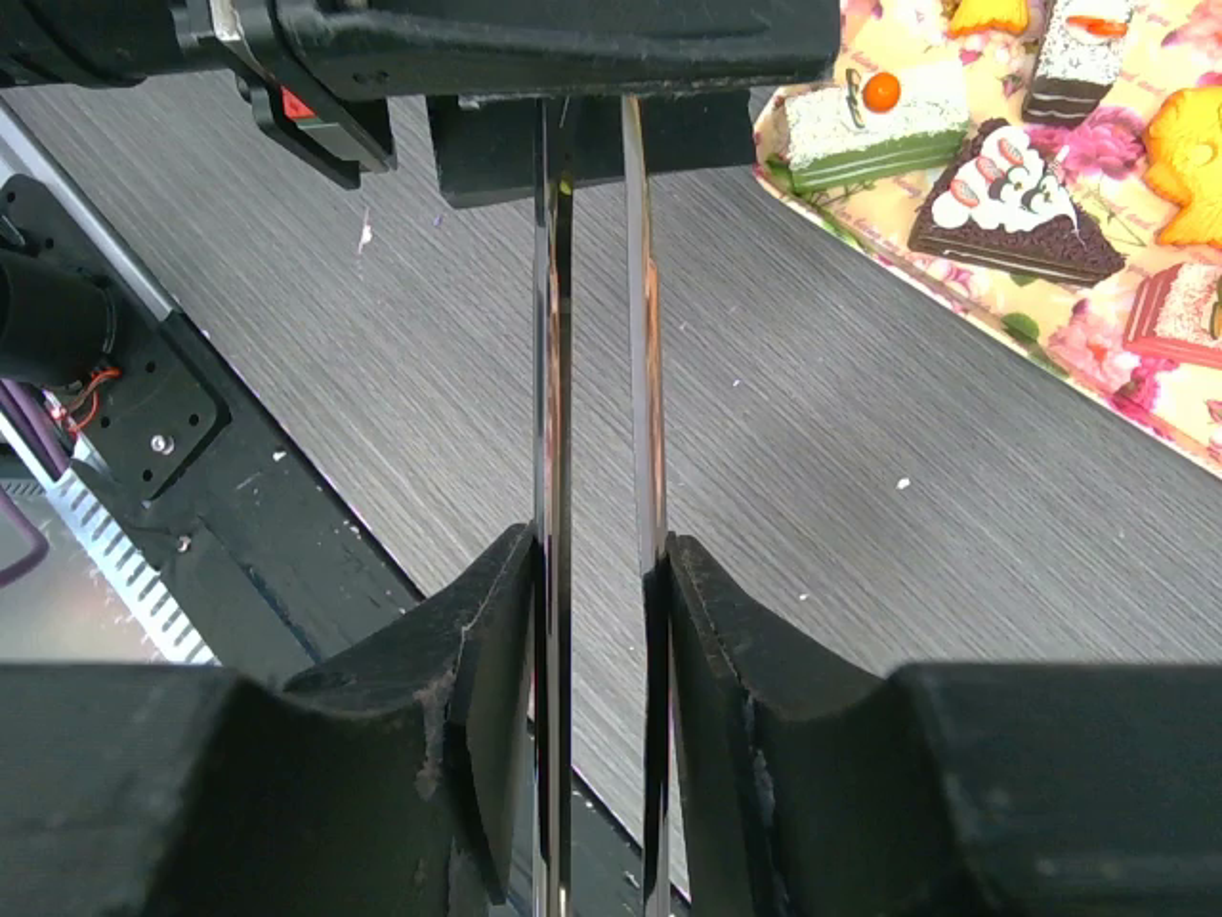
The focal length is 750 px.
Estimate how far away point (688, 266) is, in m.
0.328
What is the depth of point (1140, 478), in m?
0.283
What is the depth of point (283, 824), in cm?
4.3
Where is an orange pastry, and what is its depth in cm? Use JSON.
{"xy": [1186, 128], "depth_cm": 26.5}
